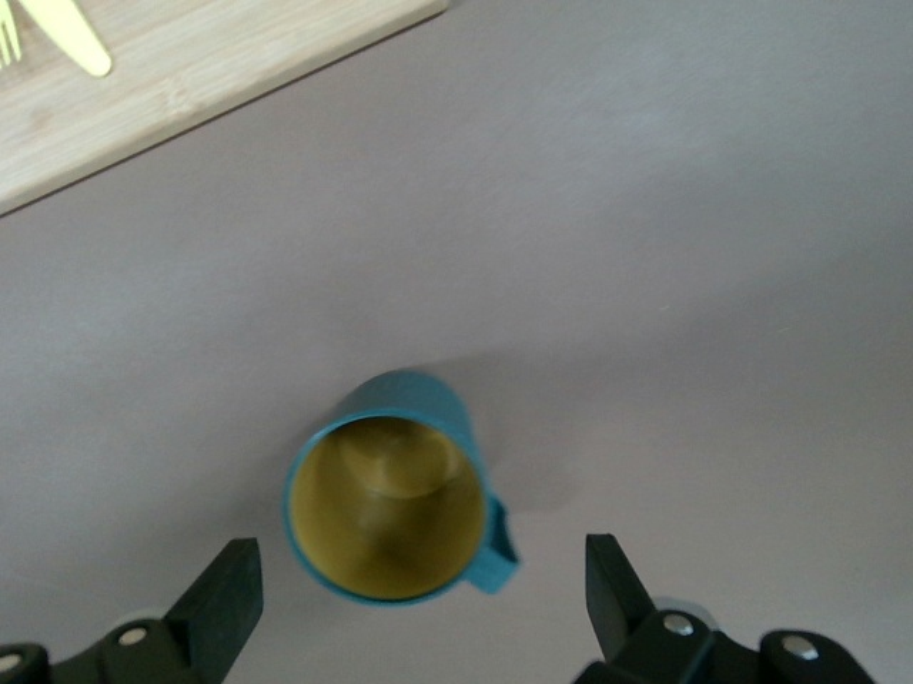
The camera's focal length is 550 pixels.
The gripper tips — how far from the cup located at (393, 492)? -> Around 14.8 cm.
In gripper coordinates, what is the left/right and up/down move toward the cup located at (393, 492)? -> Left by 2.5 cm, then down by 3.9 cm.
